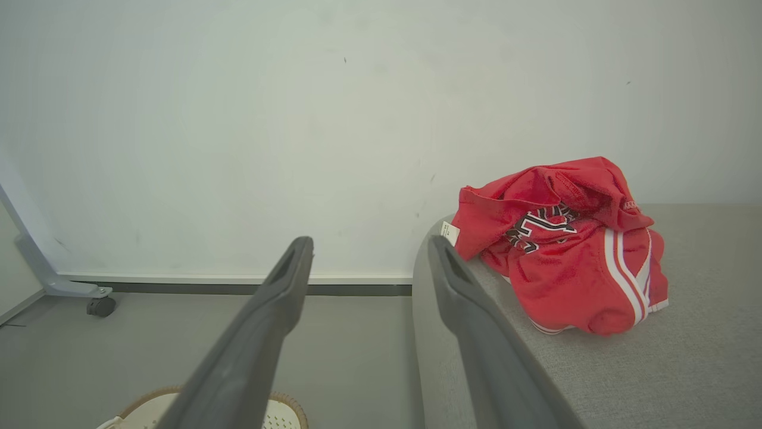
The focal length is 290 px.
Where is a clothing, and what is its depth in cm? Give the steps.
Pixel: (554, 224)
Edge pixels: (547, 166), (572, 326)
Apparent size = sqrt((572 - 547)**2 + (326 - 166)**2) = 162 px
Actual size ~ 15.6 cm
Depth = focal length * actual size / apparent size = 290 * 15.6 / 162 = 27.9 cm
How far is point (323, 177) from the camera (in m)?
0.67
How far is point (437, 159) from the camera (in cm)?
63.8
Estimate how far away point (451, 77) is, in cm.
56.0
